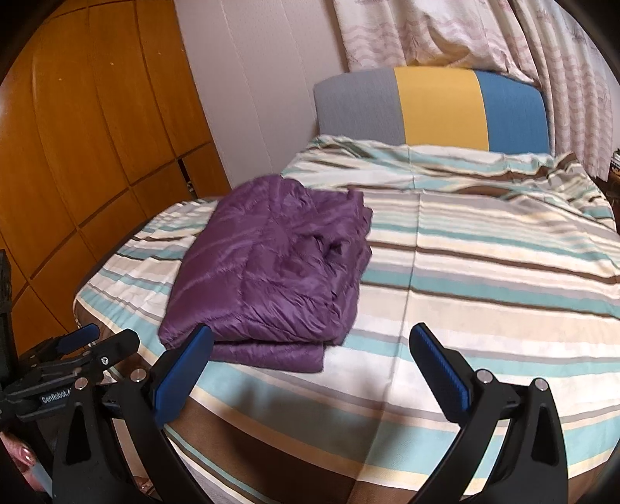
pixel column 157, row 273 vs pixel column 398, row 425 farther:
pixel column 157, row 273
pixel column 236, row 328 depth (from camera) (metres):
0.205
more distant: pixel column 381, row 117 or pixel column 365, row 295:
pixel column 381, row 117
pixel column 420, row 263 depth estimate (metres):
0.314
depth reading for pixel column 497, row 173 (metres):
0.674
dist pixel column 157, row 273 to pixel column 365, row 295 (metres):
0.441
